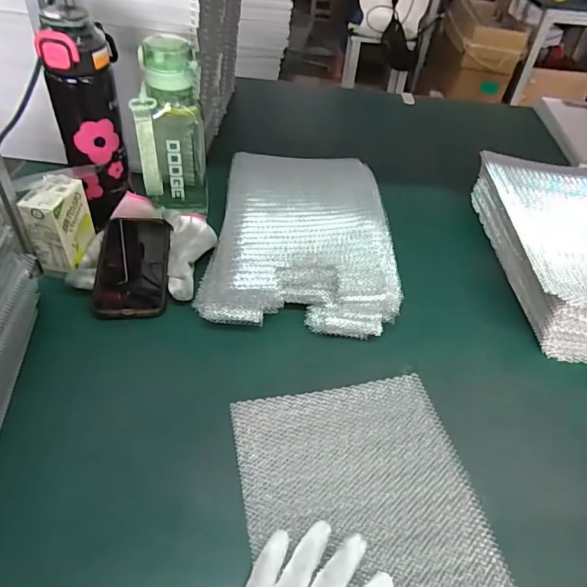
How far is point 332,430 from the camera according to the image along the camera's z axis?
1.464 feet

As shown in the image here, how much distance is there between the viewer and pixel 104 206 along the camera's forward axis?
0.60m

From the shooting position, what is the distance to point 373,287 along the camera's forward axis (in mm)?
517

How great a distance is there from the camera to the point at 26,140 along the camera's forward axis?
0.69 m

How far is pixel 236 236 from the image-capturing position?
56.0 cm

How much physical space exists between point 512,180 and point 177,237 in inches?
19.34

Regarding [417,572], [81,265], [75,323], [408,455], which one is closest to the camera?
[417,572]

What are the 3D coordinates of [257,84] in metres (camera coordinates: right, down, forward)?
(-0.084, -0.487, 1.059)

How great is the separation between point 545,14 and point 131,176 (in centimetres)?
221.1

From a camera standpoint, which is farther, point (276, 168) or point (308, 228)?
point (276, 168)

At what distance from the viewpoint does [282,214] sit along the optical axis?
58.7 centimetres

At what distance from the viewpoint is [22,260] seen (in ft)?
1.53

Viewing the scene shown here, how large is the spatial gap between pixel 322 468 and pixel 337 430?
0.134ft

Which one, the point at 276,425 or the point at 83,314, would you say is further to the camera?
the point at 83,314

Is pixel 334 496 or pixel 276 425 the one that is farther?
pixel 276 425

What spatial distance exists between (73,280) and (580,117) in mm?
1107

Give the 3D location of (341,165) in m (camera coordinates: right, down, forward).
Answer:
(0.072, -0.194, 0.691)

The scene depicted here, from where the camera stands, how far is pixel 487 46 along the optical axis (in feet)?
6.52

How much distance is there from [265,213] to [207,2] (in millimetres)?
293

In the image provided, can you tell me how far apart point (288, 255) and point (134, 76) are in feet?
1.07

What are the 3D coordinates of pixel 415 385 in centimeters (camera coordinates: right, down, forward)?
(13.0, 9.8, 48.6)

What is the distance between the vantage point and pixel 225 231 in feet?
1.94

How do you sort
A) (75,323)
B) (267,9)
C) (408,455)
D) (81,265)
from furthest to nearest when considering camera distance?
(267,9) → (81,265) → (75,323) → (408,455)
